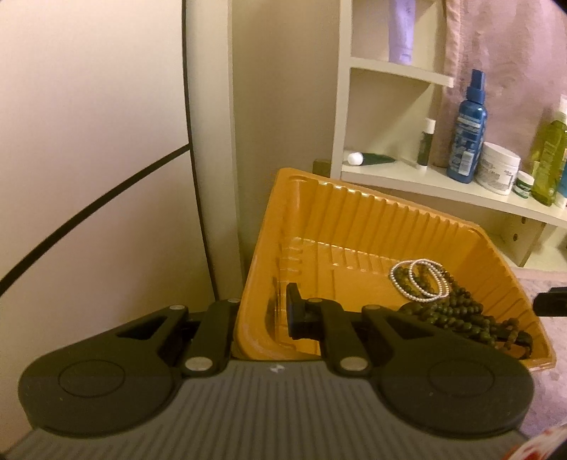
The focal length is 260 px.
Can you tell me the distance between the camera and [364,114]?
1.094ft

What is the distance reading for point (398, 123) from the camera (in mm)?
326

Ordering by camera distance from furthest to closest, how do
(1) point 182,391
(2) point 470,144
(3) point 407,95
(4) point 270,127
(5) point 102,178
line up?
(4) point 270,127 > (3) point 407,95 > (2) point 470,144 > (5) point 102,178 > (1) point 182,391

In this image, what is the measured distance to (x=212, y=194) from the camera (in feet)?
1.373

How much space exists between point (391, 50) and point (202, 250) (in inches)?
16.55

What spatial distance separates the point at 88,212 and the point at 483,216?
55.5 cm

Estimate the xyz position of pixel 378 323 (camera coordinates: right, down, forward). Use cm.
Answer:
(3.3, 3.2, 7.7)

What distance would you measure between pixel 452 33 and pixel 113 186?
45.4 centimetres

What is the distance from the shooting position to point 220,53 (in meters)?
0.295

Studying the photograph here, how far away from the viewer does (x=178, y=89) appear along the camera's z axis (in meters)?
0.308

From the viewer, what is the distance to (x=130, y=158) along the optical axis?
0.843 ft

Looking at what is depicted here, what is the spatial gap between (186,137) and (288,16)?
22.8cm

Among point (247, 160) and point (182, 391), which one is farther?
point (247, 160)

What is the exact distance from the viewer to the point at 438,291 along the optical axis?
251mm

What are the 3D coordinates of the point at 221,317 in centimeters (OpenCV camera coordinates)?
(-1.9, 3.3, 8.7)

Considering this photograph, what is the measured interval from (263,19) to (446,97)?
0.891 feet

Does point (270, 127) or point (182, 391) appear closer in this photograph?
point (182, 391)

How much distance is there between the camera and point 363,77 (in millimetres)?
304

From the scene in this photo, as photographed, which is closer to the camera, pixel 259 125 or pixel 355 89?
pixel 355 89

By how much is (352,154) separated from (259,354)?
0.268 meters

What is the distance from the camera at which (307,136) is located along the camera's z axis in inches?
14.91

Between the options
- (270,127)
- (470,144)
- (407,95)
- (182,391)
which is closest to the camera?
(182,391)

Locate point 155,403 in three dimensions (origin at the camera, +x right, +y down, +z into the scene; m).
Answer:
(-0.025, 0.037, 0.041)
